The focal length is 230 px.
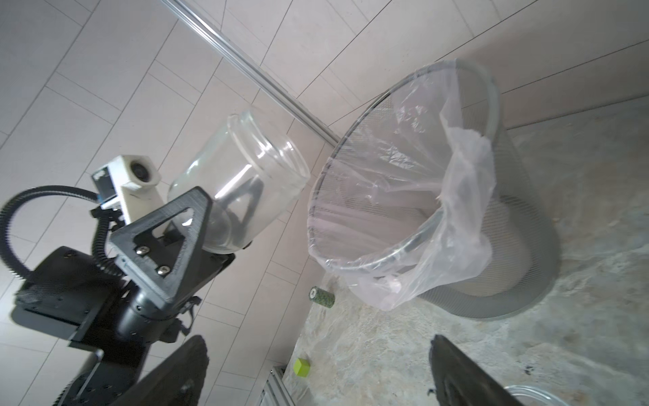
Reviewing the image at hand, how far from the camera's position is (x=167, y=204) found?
0.18 metres

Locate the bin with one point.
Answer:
(519, 196)

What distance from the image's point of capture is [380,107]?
0.36 meters

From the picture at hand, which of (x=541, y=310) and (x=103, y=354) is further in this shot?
(x=541, y=310)

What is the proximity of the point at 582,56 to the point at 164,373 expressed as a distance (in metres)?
0.58

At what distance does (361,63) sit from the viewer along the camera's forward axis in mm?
512

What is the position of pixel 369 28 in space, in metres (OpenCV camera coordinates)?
(0.106, -0.333, 0.435)

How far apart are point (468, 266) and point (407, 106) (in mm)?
247

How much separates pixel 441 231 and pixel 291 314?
712 mm

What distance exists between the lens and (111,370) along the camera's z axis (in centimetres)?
23.9

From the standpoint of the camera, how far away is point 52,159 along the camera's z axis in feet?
1.70

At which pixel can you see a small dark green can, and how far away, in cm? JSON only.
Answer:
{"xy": [320, 296], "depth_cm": 63.9}

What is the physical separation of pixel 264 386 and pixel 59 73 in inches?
37.65

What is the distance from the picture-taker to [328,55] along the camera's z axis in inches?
20.93

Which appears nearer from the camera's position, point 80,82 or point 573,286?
point 573,286

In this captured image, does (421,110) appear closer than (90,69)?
Yes

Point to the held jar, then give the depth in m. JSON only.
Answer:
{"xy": [246, 176], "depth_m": 0.191}

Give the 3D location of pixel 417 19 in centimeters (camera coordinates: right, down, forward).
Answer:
(17.6, -31.1, 38.7)

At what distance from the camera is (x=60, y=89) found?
51.8 centimetres

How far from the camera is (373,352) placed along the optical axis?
491mm
